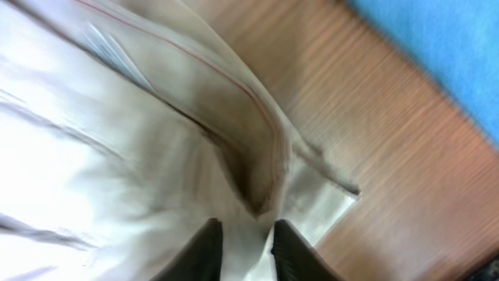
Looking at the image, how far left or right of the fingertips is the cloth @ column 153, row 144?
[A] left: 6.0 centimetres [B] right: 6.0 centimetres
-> A
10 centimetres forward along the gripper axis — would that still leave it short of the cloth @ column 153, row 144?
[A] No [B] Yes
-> A
